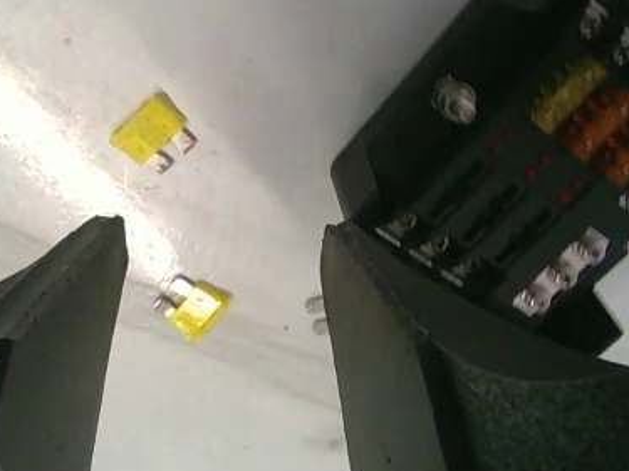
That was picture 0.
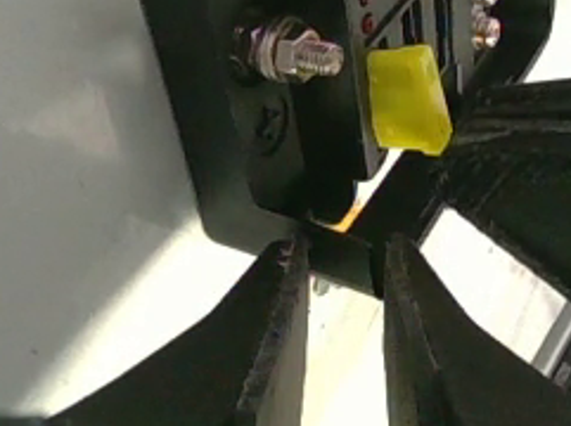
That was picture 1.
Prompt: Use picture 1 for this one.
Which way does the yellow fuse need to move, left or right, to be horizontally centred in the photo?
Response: Left.

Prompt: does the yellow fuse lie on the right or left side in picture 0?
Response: Left.

